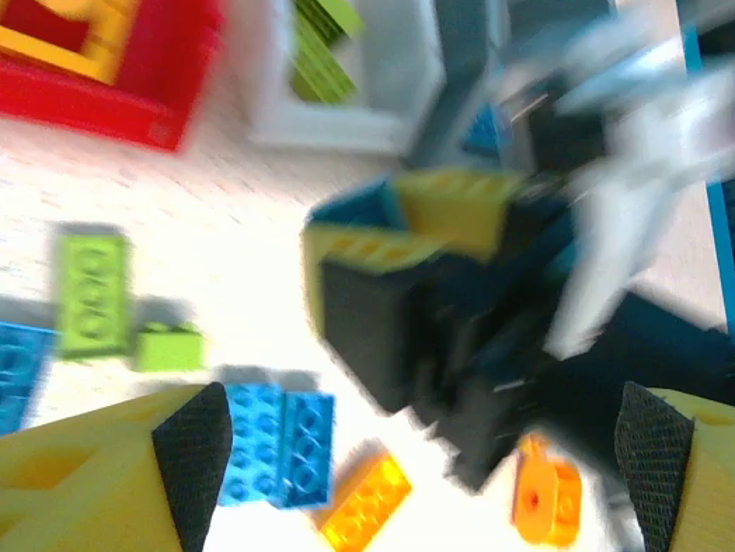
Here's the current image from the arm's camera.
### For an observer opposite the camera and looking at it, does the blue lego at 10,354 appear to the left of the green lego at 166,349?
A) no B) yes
A)

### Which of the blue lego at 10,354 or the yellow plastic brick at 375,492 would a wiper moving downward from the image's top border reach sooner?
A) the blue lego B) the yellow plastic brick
A)

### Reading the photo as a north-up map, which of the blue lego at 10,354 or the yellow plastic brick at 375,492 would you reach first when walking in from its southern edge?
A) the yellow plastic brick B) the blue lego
A)

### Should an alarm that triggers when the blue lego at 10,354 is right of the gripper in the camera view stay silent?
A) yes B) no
A)

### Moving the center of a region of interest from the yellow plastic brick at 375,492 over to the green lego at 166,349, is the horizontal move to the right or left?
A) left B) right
A)

